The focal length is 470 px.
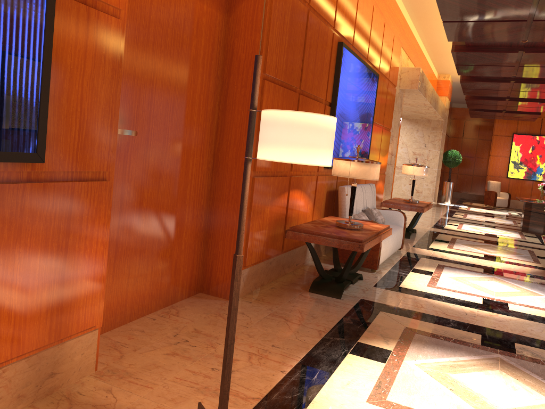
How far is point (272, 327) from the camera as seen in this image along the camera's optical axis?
3.44 metres

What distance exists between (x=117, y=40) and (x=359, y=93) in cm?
446

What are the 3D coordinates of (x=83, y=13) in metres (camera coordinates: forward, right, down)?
(2.11, -0.85, -0.77)

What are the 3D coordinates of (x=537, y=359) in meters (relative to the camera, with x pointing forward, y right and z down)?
(3.36, 1.88, 1.24)

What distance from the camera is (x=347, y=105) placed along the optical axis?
5864 mm

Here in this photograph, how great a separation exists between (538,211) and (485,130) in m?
10.9

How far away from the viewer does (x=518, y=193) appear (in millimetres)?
18171

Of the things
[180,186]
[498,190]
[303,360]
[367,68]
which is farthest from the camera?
[498,190]

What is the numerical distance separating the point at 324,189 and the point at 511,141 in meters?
15.4

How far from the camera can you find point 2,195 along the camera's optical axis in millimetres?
1867

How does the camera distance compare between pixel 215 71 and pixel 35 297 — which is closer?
pixel 35 297

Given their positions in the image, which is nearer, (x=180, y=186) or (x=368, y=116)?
(x=180, y=186)

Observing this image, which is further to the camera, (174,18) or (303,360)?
(174,18)

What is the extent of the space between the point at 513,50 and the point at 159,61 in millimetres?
6746

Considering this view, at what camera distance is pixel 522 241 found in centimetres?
931

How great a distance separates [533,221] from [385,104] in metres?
5.26

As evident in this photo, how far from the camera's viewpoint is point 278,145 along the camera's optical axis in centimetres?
175

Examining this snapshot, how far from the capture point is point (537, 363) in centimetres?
329

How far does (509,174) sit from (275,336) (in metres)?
17.6

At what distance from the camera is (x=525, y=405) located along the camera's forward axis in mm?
2666

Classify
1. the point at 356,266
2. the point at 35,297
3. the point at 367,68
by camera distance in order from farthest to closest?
1. the point at 367,68
2. the point at 356,266
3. the point at 35,297

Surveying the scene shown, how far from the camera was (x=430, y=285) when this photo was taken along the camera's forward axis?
5.12m

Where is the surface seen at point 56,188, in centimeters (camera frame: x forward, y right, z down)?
(210, -96, 1)
